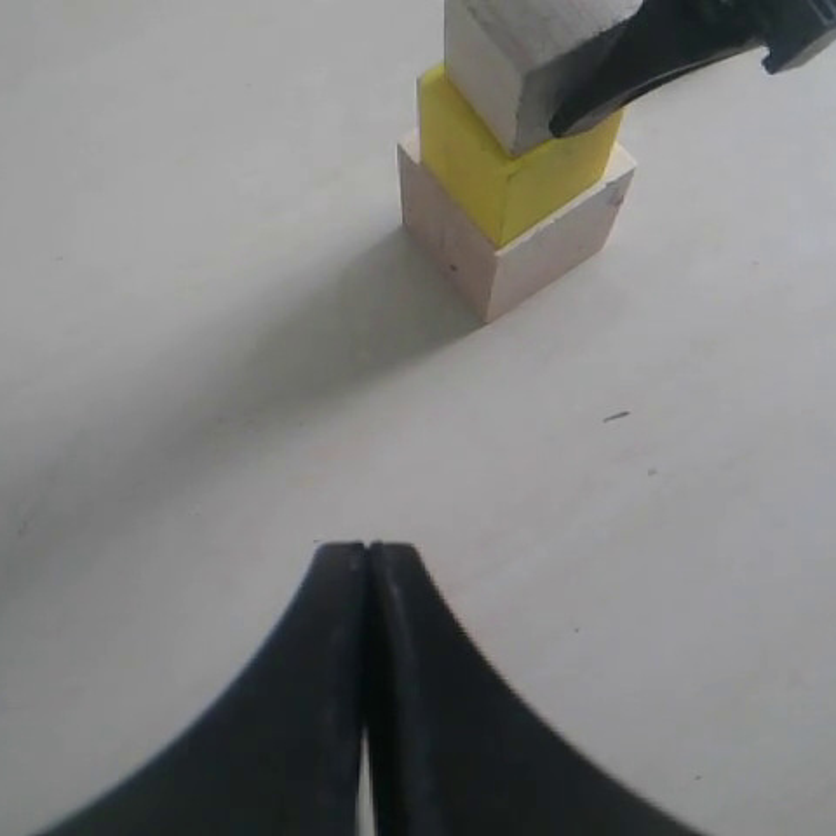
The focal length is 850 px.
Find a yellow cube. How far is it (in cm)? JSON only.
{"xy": [505, 195], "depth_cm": 34.3}
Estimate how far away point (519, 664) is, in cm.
40.1
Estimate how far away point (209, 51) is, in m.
0.527
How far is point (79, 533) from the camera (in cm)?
43.5
